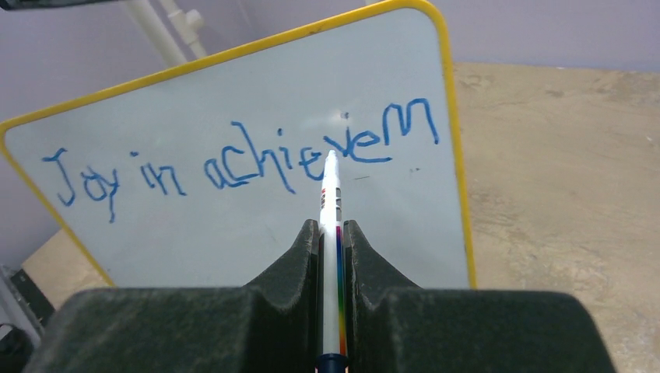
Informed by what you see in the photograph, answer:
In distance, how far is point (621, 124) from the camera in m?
0.427

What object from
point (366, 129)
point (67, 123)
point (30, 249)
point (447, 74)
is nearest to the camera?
point (447, 74)

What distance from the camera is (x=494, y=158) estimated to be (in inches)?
17.73

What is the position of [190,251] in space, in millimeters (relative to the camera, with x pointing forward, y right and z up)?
(297, -129, -53)

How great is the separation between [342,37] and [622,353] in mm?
337

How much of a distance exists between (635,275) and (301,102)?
1.138ft

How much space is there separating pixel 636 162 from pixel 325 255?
0.446 metres

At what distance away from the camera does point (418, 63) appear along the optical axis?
0.199 meters

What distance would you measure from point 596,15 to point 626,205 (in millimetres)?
289

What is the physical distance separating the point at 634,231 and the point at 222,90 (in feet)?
1.347

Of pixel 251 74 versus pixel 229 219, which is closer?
pixel 251 74

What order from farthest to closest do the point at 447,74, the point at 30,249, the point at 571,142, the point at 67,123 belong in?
the point at 30,249, the point at 571,142, the point at 67,123, the point at 447,74

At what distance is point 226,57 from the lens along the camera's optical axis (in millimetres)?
209

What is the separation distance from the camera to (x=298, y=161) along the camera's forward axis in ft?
0.788

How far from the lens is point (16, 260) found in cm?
61.9

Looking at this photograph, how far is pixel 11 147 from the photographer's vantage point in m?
0.262

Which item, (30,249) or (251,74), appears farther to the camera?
(30,249)

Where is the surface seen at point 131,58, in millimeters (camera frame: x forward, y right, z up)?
(680, -416, 271)

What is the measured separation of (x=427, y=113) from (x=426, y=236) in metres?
0.096

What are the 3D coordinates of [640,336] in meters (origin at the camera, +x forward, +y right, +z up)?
(0.284, 0.258, -0.123)

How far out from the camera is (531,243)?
36.1 cm

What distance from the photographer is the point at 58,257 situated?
1.896 ft

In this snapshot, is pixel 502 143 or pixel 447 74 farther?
pixel 502 143
